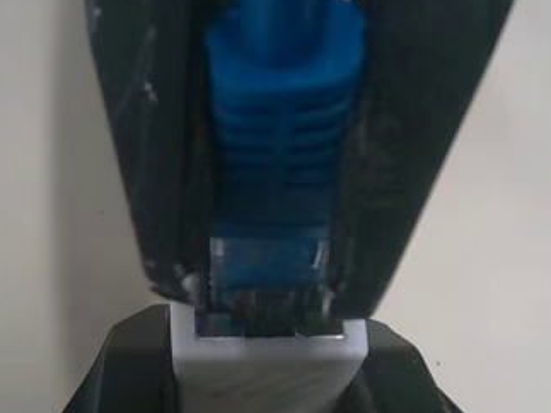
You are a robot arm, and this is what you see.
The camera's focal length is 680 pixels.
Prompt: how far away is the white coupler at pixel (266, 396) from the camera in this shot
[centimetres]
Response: About 7.5 cm.

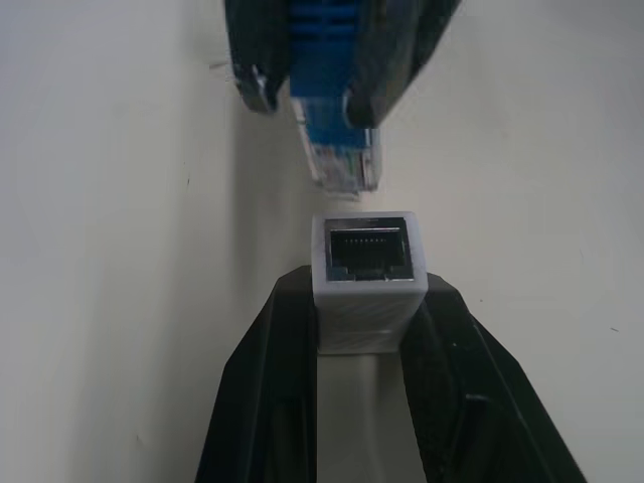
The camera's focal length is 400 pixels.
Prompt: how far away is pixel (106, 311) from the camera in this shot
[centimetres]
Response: About 9.9 cm.

